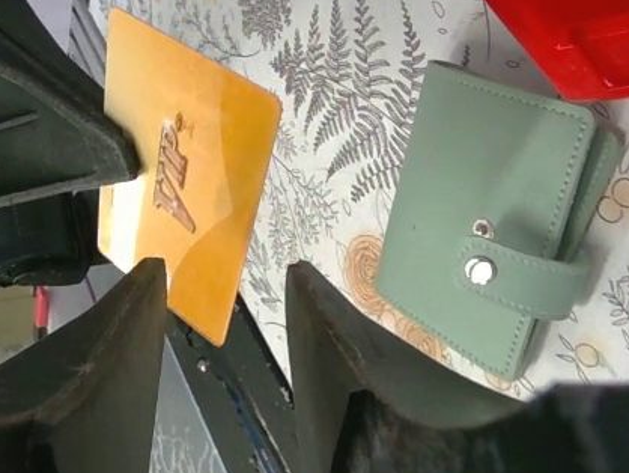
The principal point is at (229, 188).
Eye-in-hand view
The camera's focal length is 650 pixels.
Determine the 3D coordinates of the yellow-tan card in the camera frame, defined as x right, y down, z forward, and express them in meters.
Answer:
(-0.007, -0.017, 0.153)
